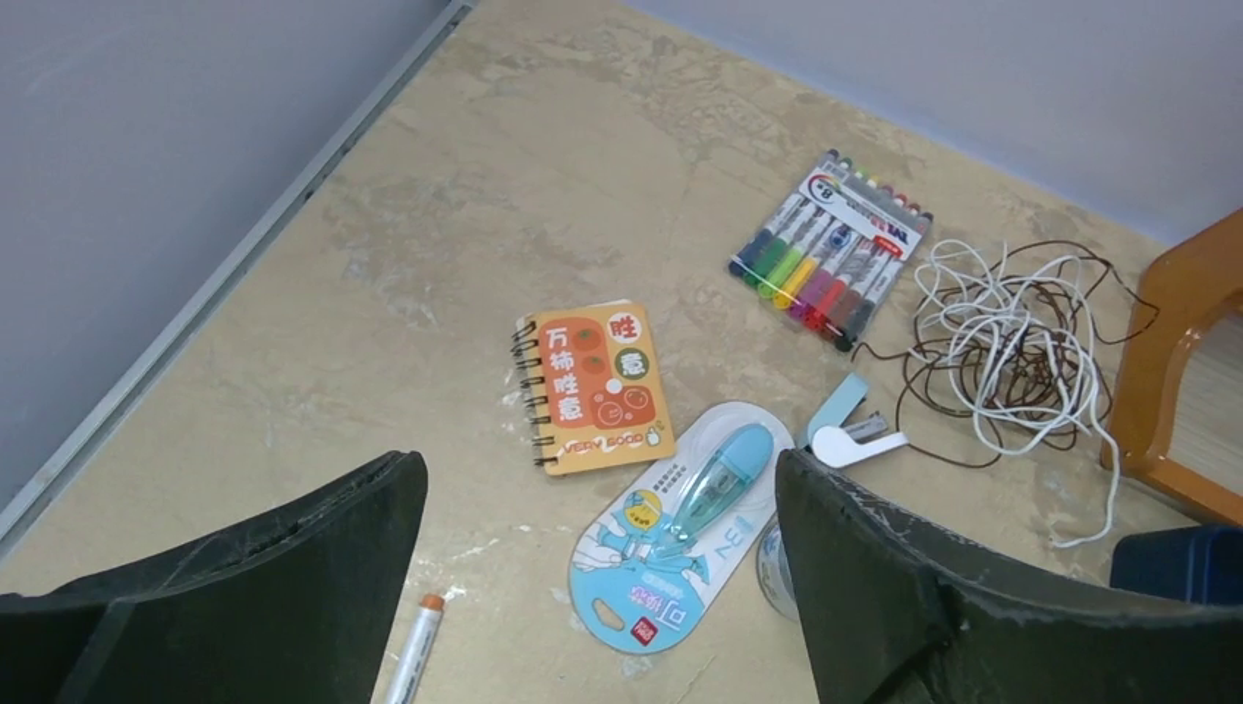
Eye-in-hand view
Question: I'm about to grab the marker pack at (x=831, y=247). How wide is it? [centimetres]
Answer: 9.7 cm

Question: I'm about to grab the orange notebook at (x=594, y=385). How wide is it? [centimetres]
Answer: 8.5 cm

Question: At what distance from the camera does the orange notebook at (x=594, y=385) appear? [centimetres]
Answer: 38.9 cm

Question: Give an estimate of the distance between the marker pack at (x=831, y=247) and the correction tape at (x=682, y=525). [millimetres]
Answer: 225 mm

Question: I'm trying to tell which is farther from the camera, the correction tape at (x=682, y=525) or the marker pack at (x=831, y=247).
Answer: the marker pack

